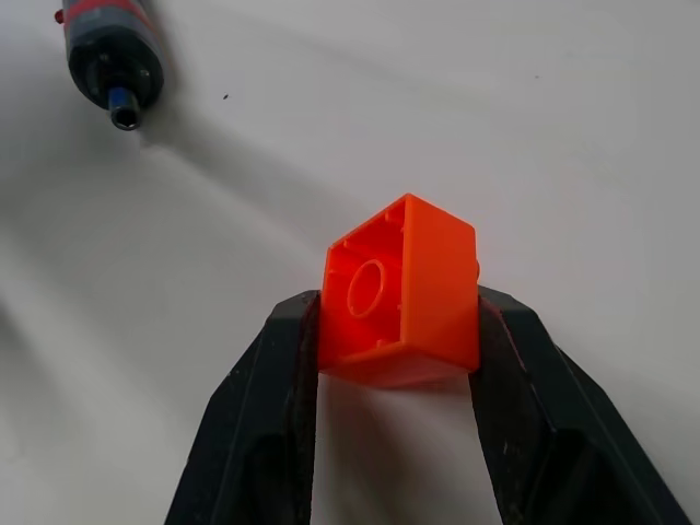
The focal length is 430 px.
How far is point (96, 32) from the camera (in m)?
0.16
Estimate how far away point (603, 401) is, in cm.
6.3
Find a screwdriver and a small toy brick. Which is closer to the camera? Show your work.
Screwdriver: pixel (109, 54), depth ≈ 16.5 cm
Small toy brick: pixel (401, 293), depth ≈ 8.3 cm
Depths: 8.3 < 16.5
Closer to the camera: small toy brick
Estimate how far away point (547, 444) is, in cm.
6.0
